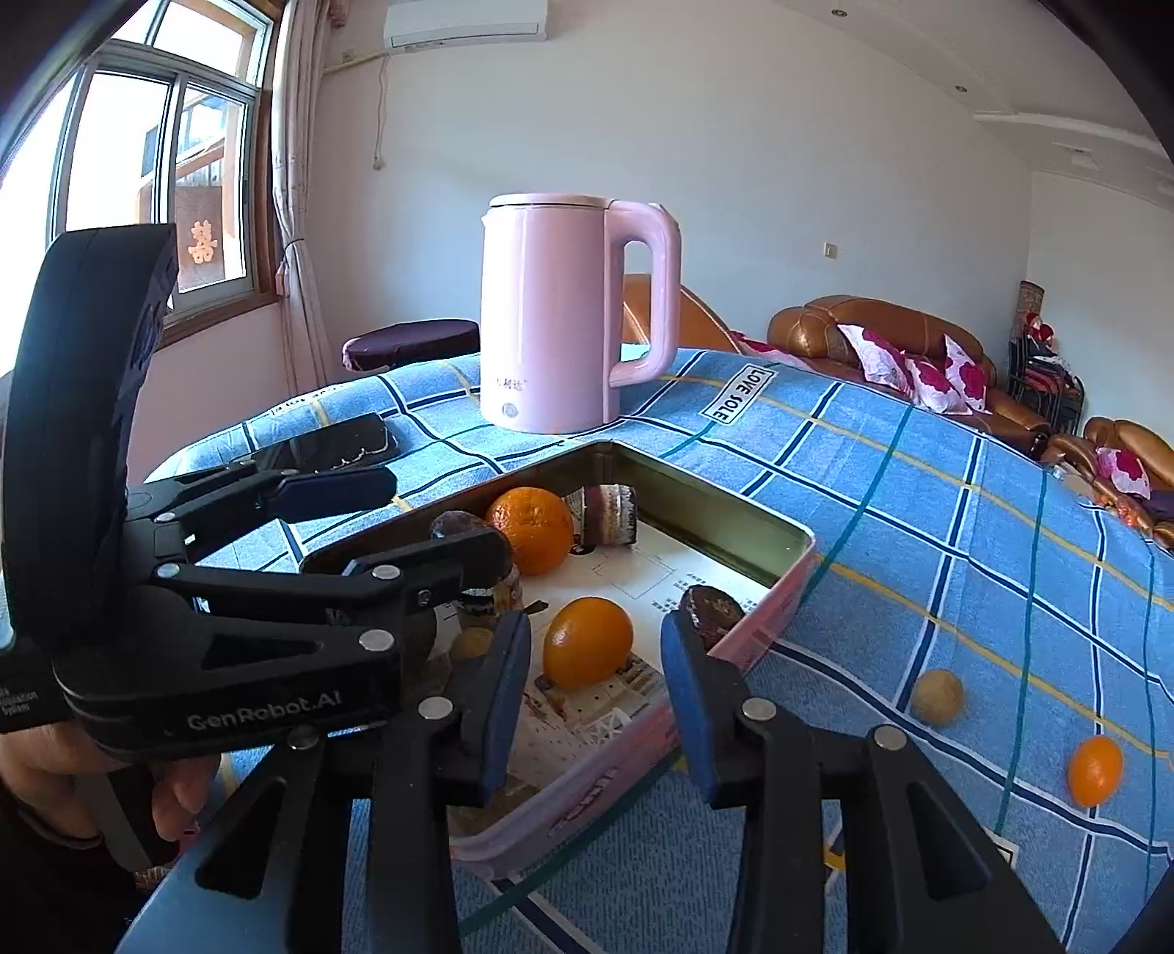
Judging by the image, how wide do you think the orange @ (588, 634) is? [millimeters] roughly 35 millimeters
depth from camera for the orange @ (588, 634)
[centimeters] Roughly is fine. roughly 17 centimeters
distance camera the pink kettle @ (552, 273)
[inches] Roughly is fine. roughly 13 inches
